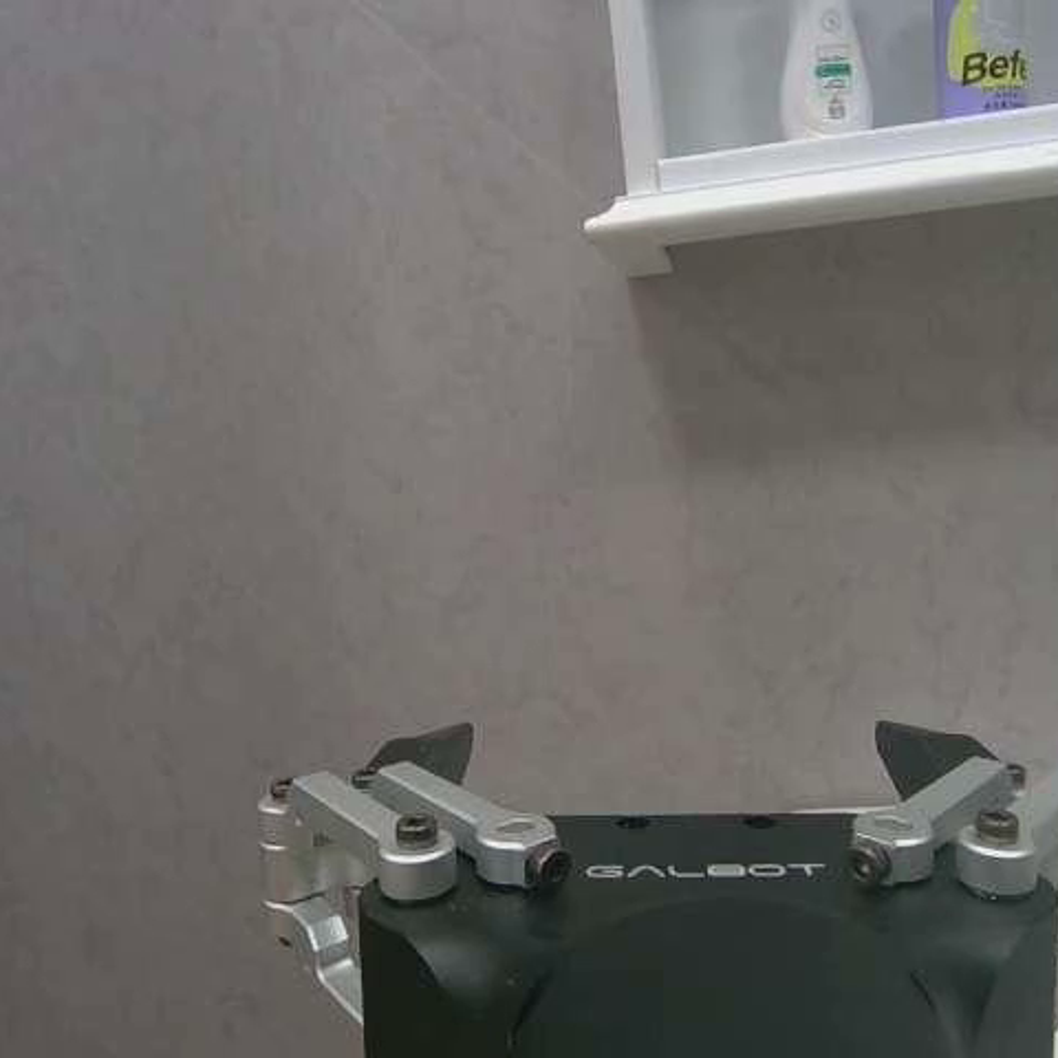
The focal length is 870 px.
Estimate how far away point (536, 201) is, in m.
0.551
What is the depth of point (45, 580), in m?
0.644
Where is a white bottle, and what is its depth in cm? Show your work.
Location: (827, 98)
Edge pixels: (785, 69), (865, 69)
Size in pixels = 865 - 785 = 80 px
Actual size ≈ 4.1 cm
Distance from the camera = focal length * actual size / size in pixels = 870 * 4.1 / 80 = 44.6 cm
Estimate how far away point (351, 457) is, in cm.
59.5
